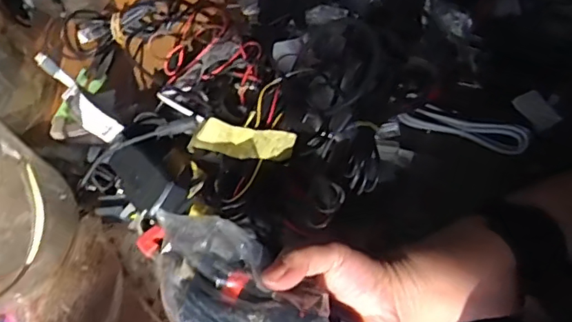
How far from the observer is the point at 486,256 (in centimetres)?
32.9

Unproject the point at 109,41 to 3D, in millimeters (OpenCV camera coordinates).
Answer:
(-172, -116, 503)

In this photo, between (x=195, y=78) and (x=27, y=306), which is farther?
(x=195, y=78)

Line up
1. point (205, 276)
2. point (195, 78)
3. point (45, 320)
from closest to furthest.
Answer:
point (205, 276) → point (45, 320) → point (195, 78)

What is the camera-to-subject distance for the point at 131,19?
50.0 centimetres

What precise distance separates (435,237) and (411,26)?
205 mm

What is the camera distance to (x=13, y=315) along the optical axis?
0.378 m

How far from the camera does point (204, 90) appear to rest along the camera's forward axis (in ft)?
1.459

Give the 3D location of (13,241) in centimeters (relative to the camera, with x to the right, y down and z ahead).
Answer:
(-21.2, 6.3, 40.4)

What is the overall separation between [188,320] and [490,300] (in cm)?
19.4

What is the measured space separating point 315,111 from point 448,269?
152 millimetres

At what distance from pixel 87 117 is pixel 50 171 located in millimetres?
52

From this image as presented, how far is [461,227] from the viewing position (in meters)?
0.349

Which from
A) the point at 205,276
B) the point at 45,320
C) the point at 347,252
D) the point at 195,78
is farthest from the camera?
the point at 195,78

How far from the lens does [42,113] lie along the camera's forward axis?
1.548ft

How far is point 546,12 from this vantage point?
1.531 feet

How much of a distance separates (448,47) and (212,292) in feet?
1.025

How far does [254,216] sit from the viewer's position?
384 mm

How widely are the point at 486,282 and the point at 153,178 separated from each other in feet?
0.782

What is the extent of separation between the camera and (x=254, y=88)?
446 millimetres

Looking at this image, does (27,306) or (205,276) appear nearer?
(205,276)

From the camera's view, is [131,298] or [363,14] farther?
[363,14]

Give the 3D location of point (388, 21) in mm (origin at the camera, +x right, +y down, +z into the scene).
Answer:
(91, -124, 457)
